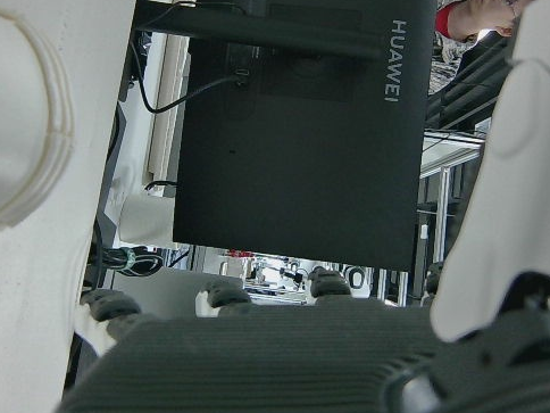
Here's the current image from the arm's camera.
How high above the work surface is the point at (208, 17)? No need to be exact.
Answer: approx. 5 cm
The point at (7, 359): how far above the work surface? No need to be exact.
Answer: approx. 0 cm
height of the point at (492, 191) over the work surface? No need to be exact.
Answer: approx. 19 cm
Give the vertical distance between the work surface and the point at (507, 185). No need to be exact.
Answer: approx. 19 cm
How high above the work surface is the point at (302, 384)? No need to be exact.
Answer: approx. 16 cm
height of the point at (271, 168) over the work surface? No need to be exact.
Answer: approx. 15 cm
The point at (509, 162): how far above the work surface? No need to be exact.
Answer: approx. 19 cm
